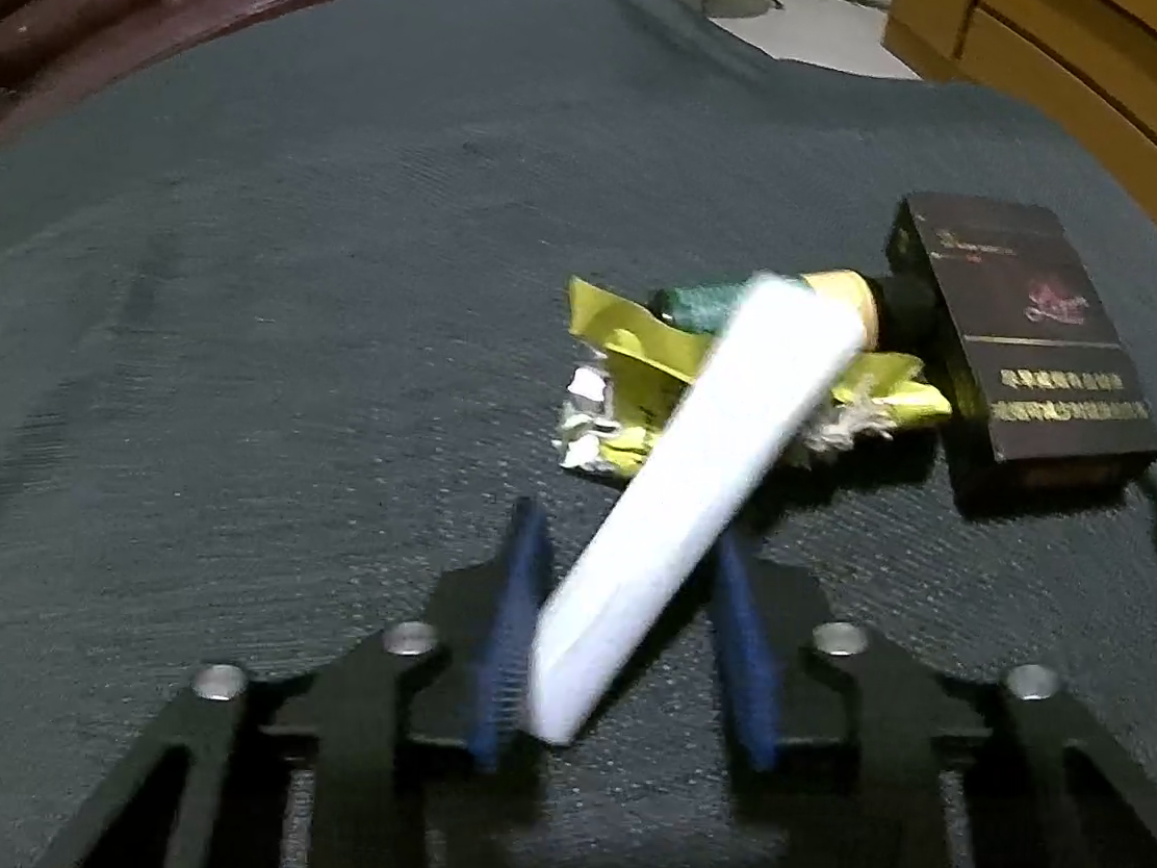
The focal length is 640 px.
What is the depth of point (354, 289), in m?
0.17
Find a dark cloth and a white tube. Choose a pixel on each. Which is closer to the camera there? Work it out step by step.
Dark cloth: pixel (227, 361), depth ≈ 15.5 cm
White tube: pixel (782, 348), depth ≈ 11.4 cm
Compare the depths: 11.4 < 15.5
Closer to the camera: white tube
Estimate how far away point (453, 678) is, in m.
0.07
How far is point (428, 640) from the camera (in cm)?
7.8
